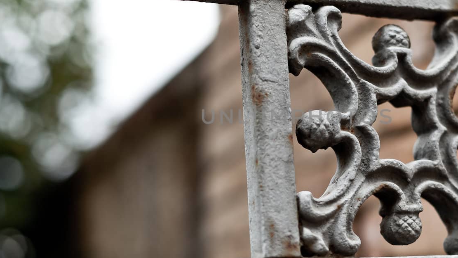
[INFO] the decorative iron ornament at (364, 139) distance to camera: 53.0 cm
